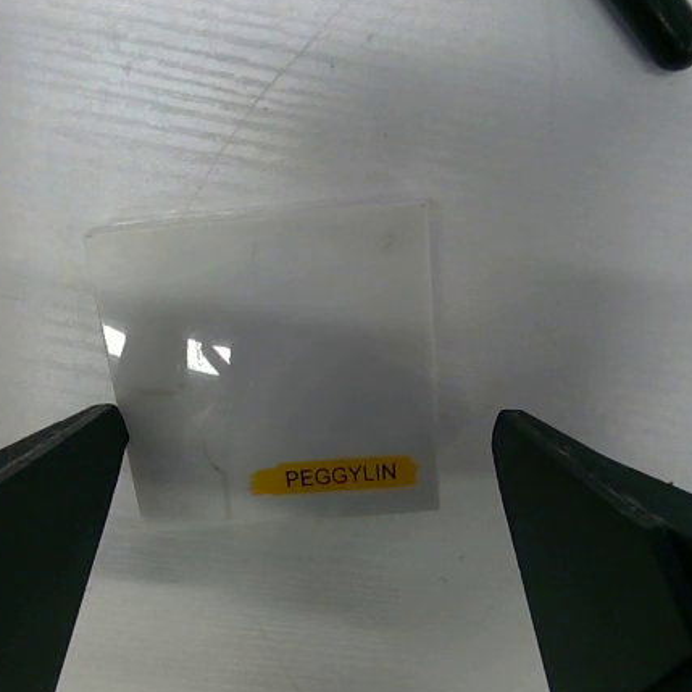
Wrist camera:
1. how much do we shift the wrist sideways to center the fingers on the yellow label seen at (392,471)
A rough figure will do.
right 22 millimetres
